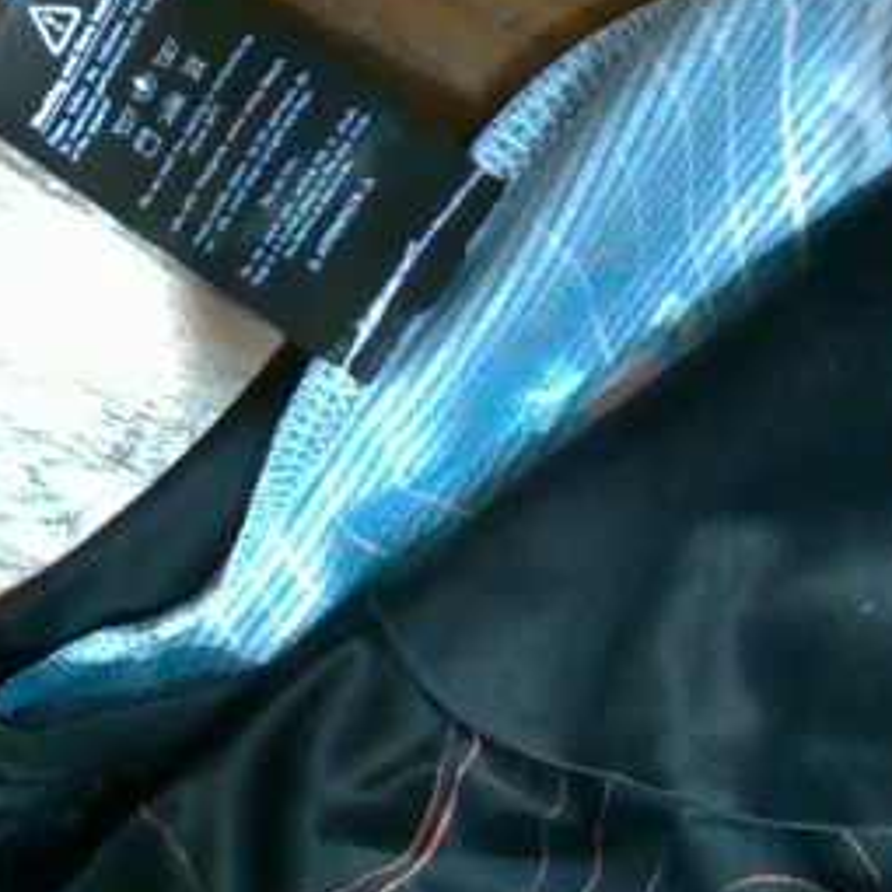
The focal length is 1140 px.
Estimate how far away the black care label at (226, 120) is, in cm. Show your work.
Real span ~ 3.1 cm
Edge pixels: (147, 240), (297, 16)
Apparent span = sqrt((297 - 147)**2 + (240 - 16)**2) = 270 px
Depth = focal length * real span / apparent span = 1140 * 3.1 / 270 = 13.1 cm
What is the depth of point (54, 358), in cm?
14.9
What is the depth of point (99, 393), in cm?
15.1
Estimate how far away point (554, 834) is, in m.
0.184
